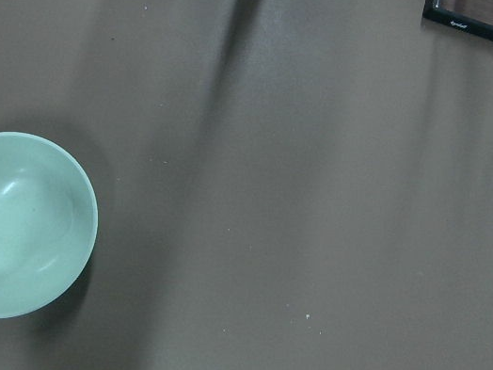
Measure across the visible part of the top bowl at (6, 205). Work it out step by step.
Actual size ≈ 13.5 cm
Edges: (5, 133), (5, 316)
Size in the image = 316 - 133 = 183 px
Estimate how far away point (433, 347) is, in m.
0.384
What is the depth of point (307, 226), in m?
0.393
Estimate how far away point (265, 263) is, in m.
0.384
